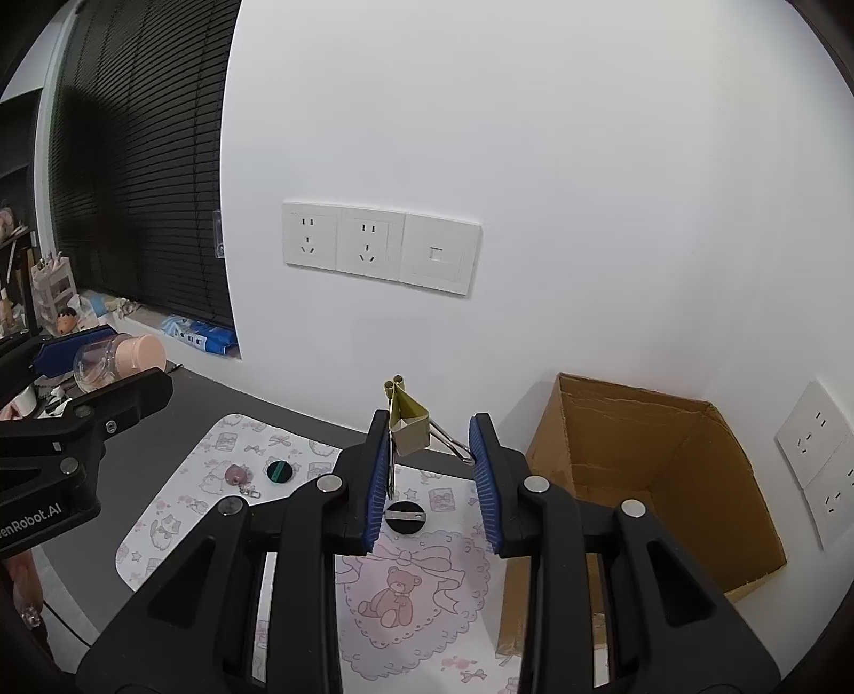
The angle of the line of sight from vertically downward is 57 deg.
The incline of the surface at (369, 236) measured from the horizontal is 90 deg.
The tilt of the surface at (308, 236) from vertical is 1 deg.
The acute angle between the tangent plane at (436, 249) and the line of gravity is 1 deg.
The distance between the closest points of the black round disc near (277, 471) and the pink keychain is 1.2 inches.
